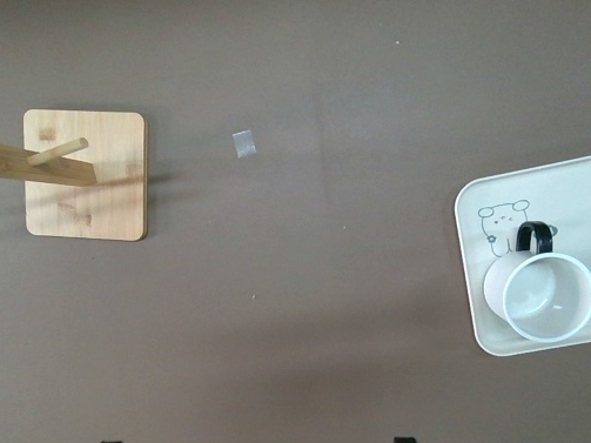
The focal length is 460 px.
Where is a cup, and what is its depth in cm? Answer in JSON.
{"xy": [541, 290], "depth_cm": 55.8}
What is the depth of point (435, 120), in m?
0.55
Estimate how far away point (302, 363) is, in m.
0.60
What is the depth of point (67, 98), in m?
0.58
